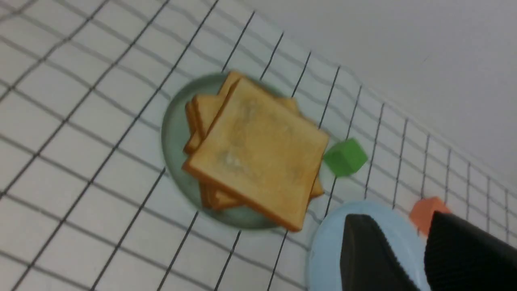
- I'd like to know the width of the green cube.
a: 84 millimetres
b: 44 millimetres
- b
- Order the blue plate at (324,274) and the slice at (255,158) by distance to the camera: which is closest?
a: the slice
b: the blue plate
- a
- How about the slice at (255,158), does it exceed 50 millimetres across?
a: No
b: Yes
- b
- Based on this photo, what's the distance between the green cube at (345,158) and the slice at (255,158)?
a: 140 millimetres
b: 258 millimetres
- a
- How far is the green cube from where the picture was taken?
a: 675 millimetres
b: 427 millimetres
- b
